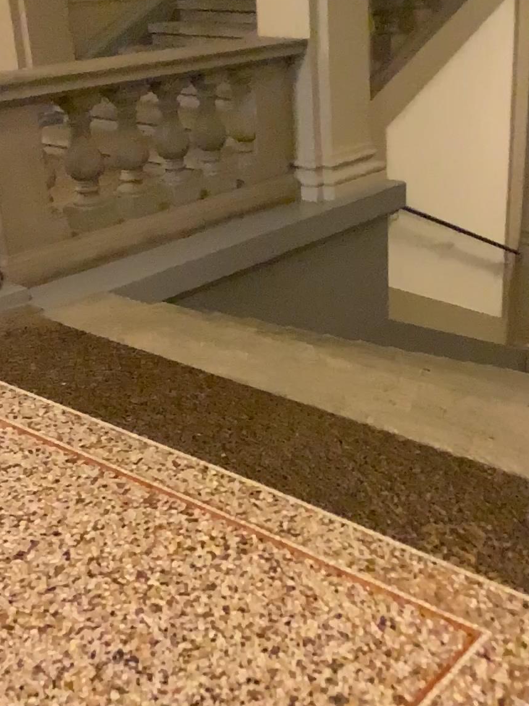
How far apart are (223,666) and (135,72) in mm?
3133

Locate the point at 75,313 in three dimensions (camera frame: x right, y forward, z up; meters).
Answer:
(-0.77, 4.02, 0.16)

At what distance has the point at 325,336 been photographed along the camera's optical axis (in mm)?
4304

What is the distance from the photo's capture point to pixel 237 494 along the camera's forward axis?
2.68 m

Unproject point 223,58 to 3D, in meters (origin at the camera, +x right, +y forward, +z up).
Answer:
(-0.20, 4.78, 1.44)

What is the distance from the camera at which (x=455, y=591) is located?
7.30 feet

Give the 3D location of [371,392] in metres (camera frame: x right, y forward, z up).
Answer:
(0.35, 3.22, -0.13)

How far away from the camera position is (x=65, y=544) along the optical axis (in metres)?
2.51

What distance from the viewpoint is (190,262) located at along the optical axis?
15.5 ft

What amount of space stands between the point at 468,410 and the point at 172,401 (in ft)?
3.14

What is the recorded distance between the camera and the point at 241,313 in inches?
179

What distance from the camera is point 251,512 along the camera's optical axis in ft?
8.48

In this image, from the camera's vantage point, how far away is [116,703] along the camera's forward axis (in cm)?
199

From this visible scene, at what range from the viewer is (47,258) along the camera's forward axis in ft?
14.4
